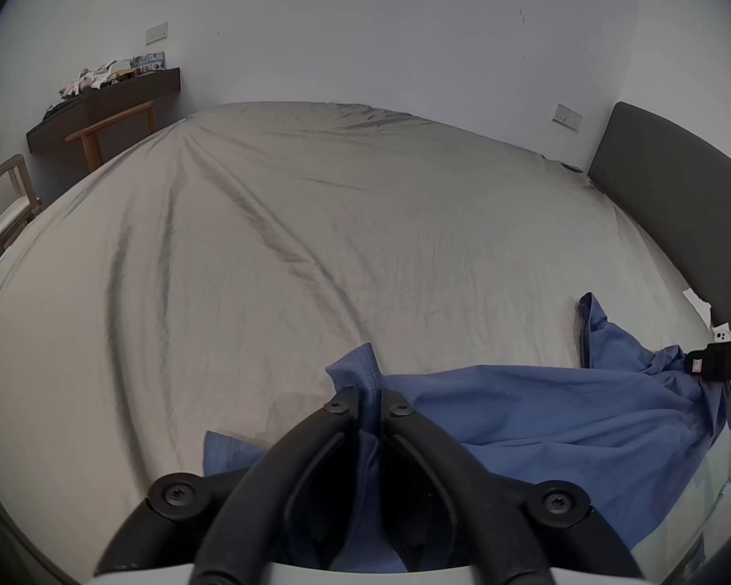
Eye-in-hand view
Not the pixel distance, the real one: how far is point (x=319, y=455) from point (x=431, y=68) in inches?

50.8 inches

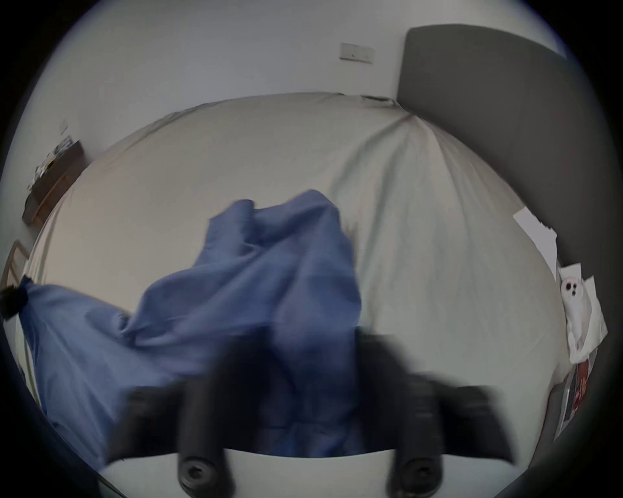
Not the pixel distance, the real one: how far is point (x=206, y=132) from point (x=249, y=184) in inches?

12.3 inches

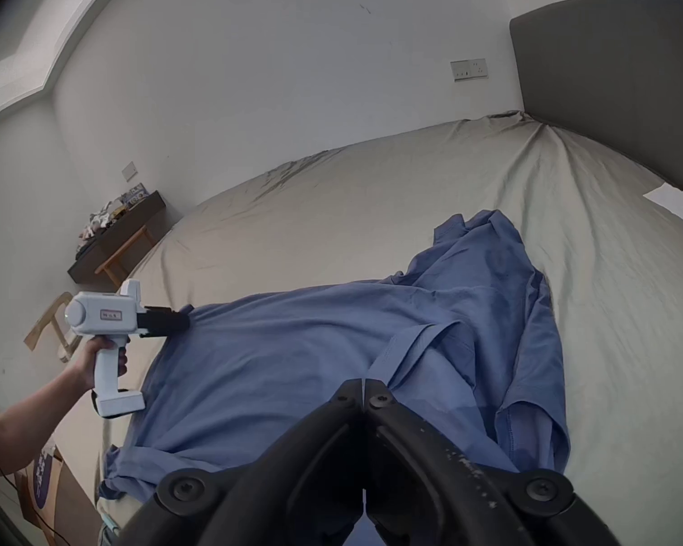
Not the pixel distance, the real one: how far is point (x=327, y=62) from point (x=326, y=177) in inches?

25.9 inches

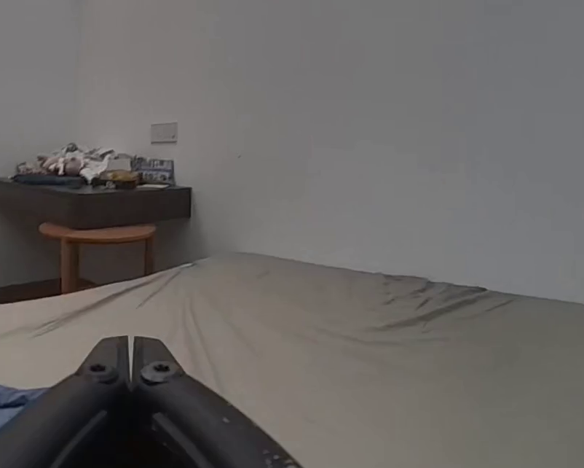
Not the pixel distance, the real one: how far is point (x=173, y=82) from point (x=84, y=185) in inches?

25.2 inches

